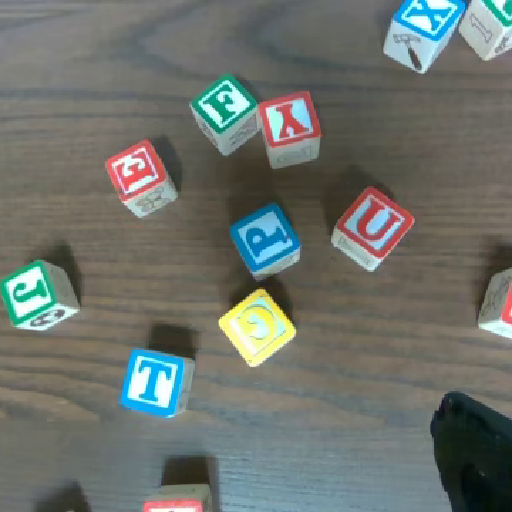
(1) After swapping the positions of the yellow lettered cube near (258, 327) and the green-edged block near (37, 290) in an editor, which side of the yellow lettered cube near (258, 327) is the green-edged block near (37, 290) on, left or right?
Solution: right
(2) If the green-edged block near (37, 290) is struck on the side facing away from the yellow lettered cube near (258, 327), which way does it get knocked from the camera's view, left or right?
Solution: right
